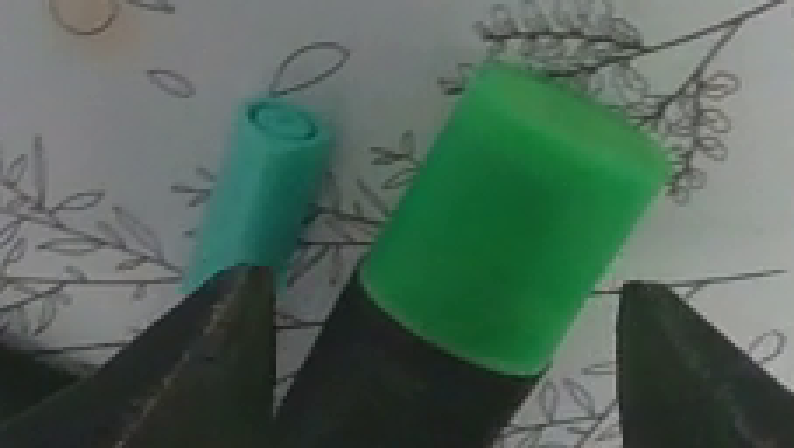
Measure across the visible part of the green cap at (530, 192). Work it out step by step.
Actual size ≈ 3.5 cm
Endpoints: (438, 348), (587, 98)
Apparent size = sqrt((587 - 438)^2 + (348 - 98)^2) = 291 px
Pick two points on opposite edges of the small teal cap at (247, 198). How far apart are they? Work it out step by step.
Actual size ≈ 1.2 cm
Endpoints: (215, 187), (308, 219)
Apparent size = sqrt((308 - 215)^2 + (219 - 187)^2) = 98 px
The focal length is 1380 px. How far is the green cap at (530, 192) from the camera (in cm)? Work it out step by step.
Depth = focal length * actual size / apparent size = 1380 * 3.5 / 291 = 16.6 cm
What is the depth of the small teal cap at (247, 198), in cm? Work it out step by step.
Depth = focal length * actual size / apparent size = 1380 * 1.2 / 98 = 16.9 cm
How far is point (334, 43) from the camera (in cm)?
17.1
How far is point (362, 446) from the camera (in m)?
0.176
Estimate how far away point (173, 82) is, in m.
0.176
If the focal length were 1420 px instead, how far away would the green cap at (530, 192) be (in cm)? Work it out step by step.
Depth = focal length * actual size / apparent size = 1420 * 3.5 / 291 = 17.1 cm
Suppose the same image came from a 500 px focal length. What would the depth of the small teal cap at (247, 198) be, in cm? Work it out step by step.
Depth = focal length * actual size / apparent size = 500 * 1.2 / 98 = 6.1 cm
